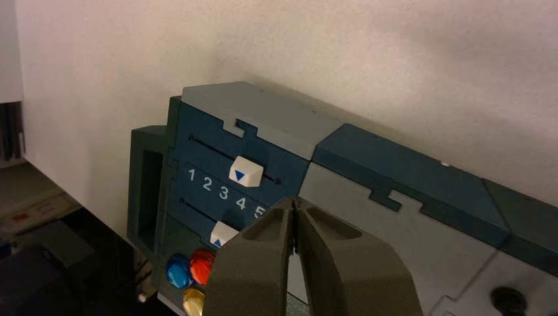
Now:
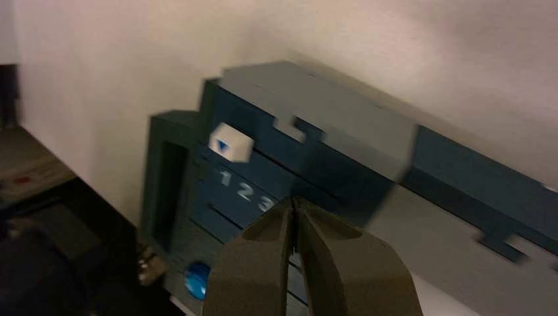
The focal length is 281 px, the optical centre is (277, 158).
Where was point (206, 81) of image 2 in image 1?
[170, 97]
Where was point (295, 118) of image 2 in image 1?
[236, 120]
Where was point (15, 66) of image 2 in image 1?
[20, 103]
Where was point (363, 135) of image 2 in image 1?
[285, 128]
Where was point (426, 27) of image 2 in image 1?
[344, 48]
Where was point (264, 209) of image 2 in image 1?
[223, 197]
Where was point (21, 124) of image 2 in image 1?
[24, 155]
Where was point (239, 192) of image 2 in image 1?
[204, 185]
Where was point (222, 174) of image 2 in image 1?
[190, 172]
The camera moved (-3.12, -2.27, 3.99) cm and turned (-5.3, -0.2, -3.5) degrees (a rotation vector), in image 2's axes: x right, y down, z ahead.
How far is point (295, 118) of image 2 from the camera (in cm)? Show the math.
In image 1: (236, 120)
Lens distortion: small
With the camera's turn undone = (236, 120) rotated by (5.3, 0.2, 3.5) degrees = (240, 91)
Parallax in x = 240 - 295 = -55 px
Pixels from centre = 240 - 277 = -37 px
Depth = (focal length × move right - pixels from centre × move ahead) / parallax = (281 × (-3.12) - (-37) × 3.99) / (-55) = (-876.72 - (-147.63)) / (-55) = -729.09 / (-55) = 13.3 cm
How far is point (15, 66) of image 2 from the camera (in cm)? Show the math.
In image 1: (20, 103)
Lens distortion: small
With the camera's turn undone = (20, 103) rotated by (5.3, 0.2, 3.5) degrees = (20, 60)
Parallax in y = 60 - 66 = -6 px, too small to triangulate
Estimated depth ≈ 42.0 cm
